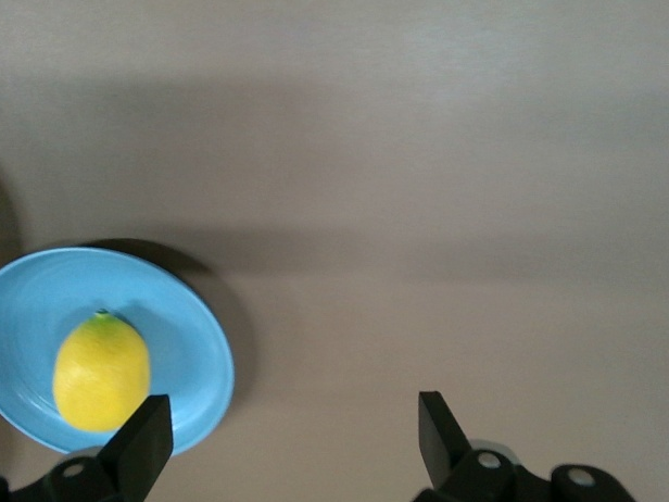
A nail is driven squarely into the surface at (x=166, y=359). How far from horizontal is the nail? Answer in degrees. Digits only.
87

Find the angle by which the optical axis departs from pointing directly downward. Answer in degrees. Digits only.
22

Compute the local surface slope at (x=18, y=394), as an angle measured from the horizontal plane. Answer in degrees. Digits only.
19

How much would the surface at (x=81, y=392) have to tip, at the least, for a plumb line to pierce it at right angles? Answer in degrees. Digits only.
8

